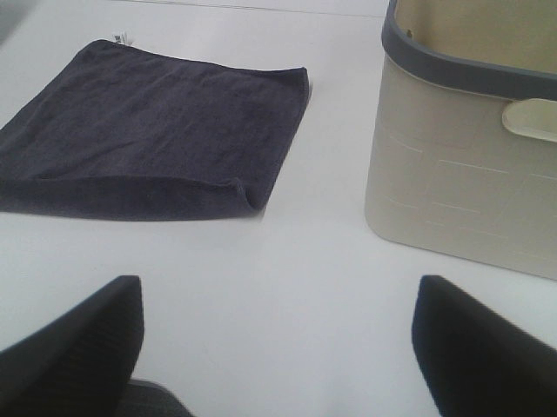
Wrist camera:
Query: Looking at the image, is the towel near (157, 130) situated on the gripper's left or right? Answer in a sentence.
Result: I'd say left.
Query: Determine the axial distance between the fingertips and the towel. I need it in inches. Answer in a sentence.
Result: It's 16.2 inches.
